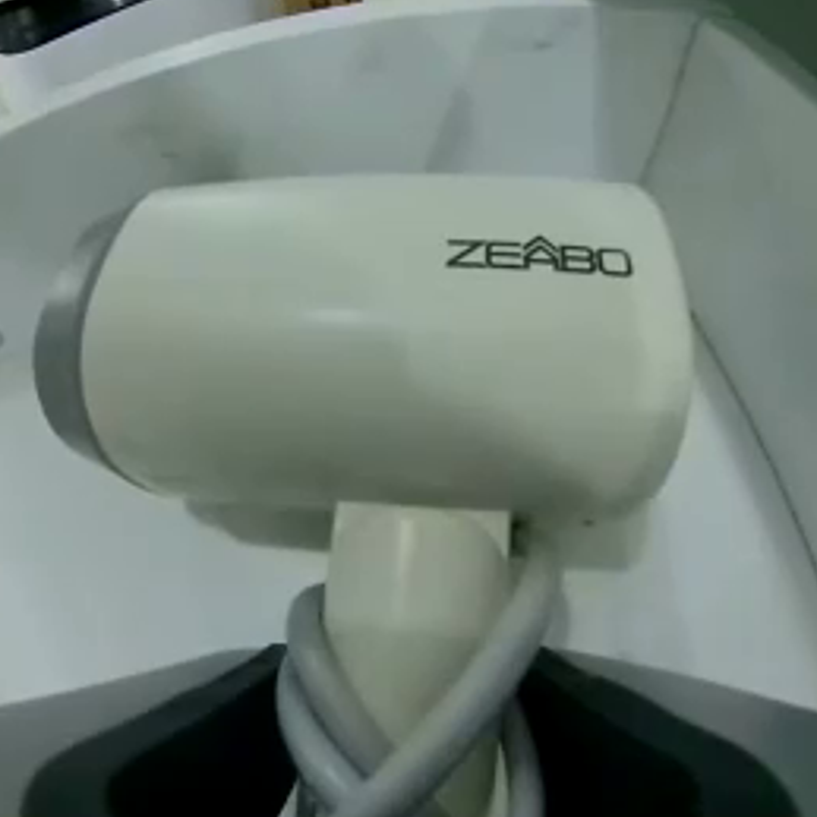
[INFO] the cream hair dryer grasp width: 0.066 meters
